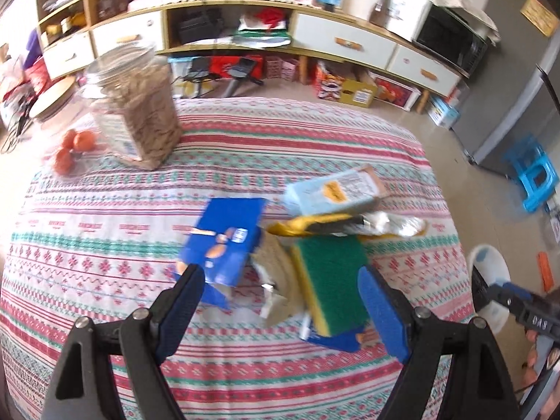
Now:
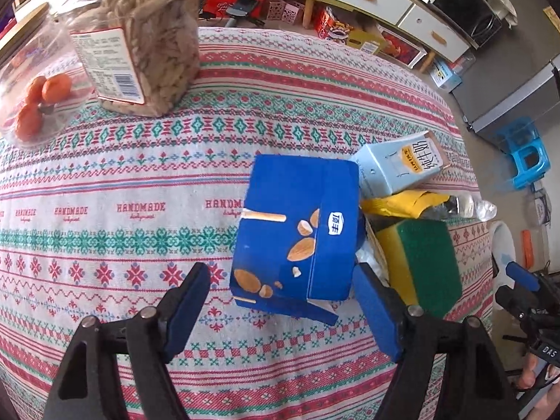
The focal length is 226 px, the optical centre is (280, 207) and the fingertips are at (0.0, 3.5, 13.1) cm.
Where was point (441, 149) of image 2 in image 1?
[381, 180]
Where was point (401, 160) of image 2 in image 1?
[322, 193]
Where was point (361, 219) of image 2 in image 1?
[256, 234]
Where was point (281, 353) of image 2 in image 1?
[212, 339]
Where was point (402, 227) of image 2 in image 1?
[301, 243]
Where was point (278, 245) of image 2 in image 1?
[203, 249]
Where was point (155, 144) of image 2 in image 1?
[147, 188]
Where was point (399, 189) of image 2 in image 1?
[311, 215]
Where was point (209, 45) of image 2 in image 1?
[191, 116]
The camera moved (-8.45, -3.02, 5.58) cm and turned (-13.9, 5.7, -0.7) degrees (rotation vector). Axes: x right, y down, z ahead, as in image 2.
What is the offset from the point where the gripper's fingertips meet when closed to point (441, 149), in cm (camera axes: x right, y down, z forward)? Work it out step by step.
Same point in image 1: (381, 180)
Lens distortion: too large to triangulate
Estimated depth ~ 20.3 cm
Right of the camera ~ 18.3 cm
Down from the camera ~ -6.7 cm
Offset = (right, down, depth) - fingertips = (18.3, -6.7, 20.3) - (0.0, 3.5, 13.1) = (18.3, -10.2, 7.2) cm
Between the fingers? no
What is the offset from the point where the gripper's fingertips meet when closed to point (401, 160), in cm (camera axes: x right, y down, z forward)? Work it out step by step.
Same point in image 1: (322, 193)
Lens distortion: too large to triangulate
Estimated depth ~ 17.7 cm
Right of the camera ~ 10.8 cm
Down from the camera ~ -4.2 cm
Offset = (right, down, depth) - fingertips = (10.8, -4.2, 17.7) - (0.0, 3.5, 13.1) = (10.8, -7.7, 4.6) cm
Between the fingers? no
